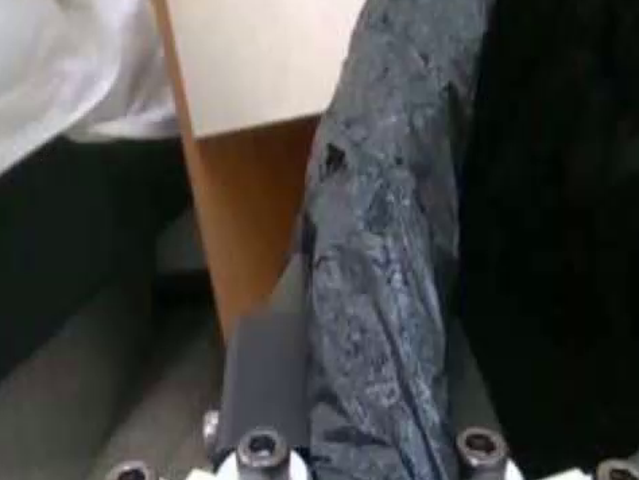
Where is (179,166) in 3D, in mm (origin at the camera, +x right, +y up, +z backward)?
(-163, 64, -765)

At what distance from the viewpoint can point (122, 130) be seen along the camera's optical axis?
1.992ft

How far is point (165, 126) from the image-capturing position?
2.141 feet

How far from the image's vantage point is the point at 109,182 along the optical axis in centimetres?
63.6

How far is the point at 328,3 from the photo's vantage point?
0.534 meters

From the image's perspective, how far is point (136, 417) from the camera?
81.5 centimetres

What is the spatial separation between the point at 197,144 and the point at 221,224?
0.216 feet

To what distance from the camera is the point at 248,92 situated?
1.906 feet

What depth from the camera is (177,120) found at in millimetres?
616

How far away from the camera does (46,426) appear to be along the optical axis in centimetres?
65.0

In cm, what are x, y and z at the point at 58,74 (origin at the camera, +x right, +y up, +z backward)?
(-19.3, 9.2, -48.2)

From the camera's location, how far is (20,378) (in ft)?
1.988

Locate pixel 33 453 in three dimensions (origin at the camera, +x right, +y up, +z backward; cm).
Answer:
(-28.0, -15.6, -62.0)

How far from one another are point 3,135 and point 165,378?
478 mm
